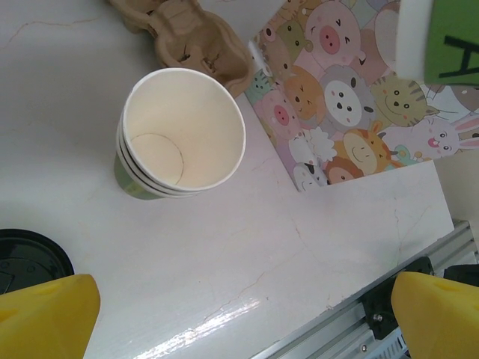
**Question:** If the photo is flipped horizontally, on which side of the cup located at (182, 134) would the black lid located at (32, 259) appear: right or left?
A) left
B) right
**Answer:** B

**Question:** Scanning the photo from right to left, which object comes up first: the black lid located at (32, 259) or the cup located at (182, 134)?
A) the cup
B) the black lid
**Answer:** A

